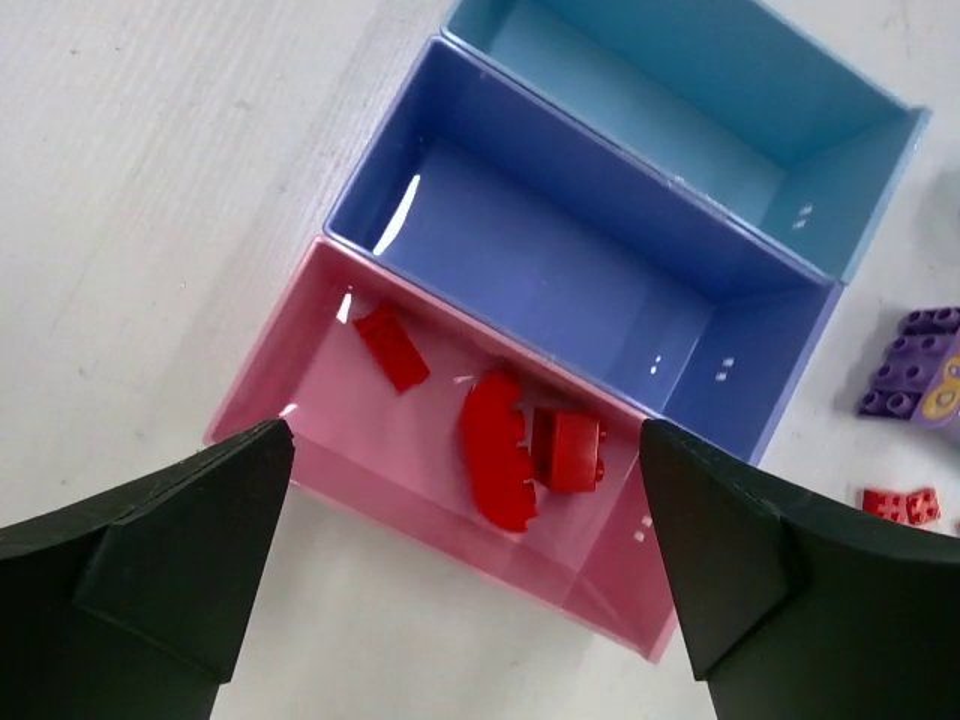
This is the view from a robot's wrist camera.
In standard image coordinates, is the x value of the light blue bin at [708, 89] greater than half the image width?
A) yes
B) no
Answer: A
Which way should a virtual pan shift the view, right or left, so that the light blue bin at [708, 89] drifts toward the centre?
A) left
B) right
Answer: B
